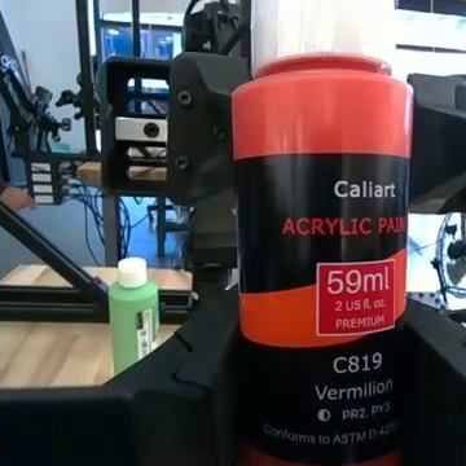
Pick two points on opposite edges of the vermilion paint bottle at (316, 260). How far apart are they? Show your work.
True size ≈ 3.1 cm
Edges: (240, 260), (405, 260)
Apparent size = 405 - 240 = 165 px
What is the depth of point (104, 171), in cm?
17.3
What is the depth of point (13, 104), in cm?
155.3
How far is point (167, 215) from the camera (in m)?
2.986
